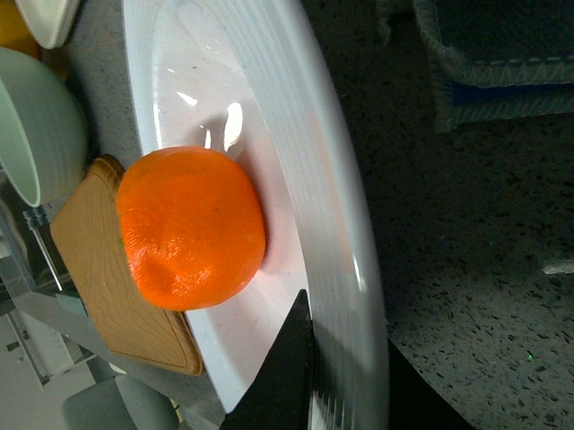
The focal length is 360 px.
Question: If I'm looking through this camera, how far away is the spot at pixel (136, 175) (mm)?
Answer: about 138 mm

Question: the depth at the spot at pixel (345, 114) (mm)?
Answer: about 130 mm

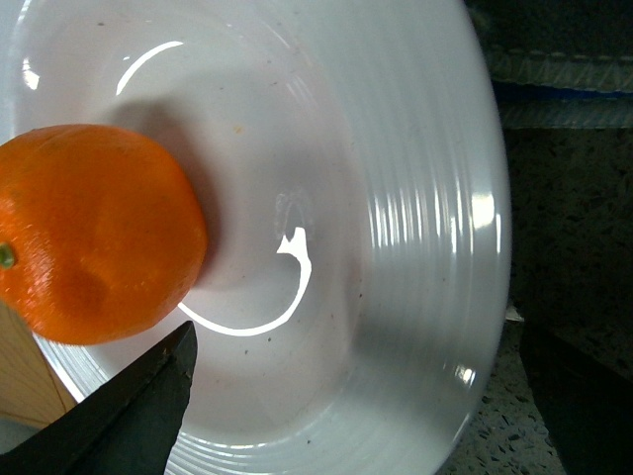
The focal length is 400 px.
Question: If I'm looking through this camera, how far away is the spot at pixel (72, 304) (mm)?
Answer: about 113 mm

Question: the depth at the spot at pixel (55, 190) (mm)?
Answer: about 109 mm

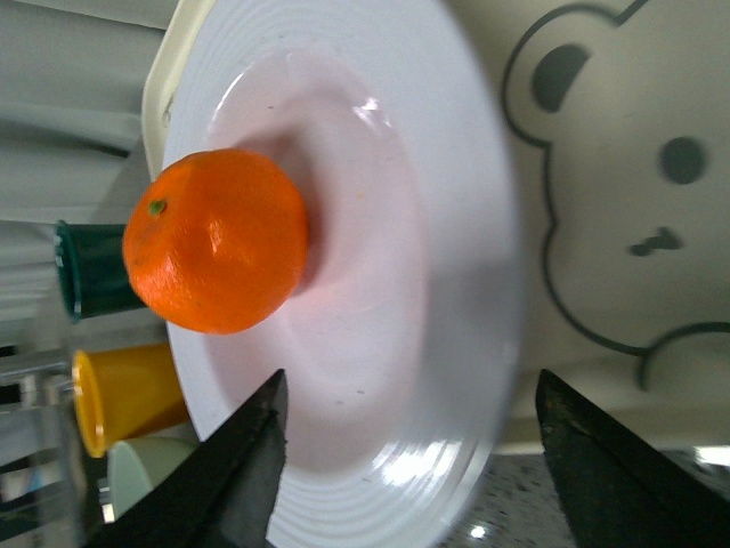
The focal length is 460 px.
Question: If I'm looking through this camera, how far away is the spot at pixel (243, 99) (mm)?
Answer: about 209 mm

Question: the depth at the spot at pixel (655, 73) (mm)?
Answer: about 97 mm

